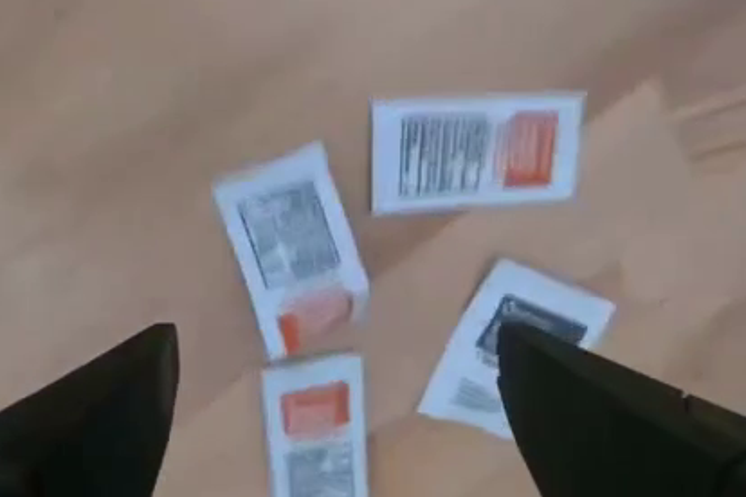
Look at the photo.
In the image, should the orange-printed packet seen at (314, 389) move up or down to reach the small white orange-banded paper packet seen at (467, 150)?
up
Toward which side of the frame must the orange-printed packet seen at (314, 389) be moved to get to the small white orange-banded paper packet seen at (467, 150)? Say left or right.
right
